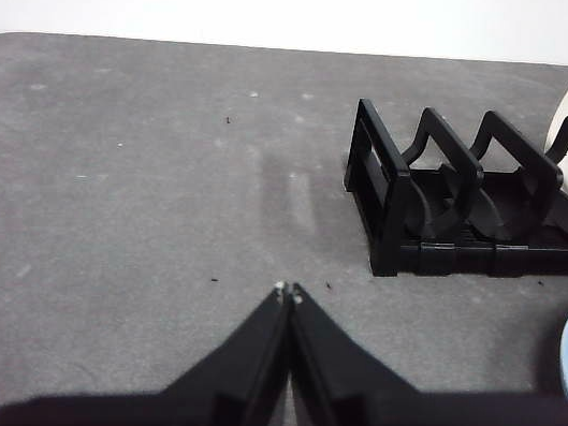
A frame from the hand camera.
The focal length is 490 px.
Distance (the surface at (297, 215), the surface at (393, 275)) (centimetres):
9
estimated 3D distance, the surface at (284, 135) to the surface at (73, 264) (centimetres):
25
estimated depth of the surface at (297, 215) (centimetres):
37
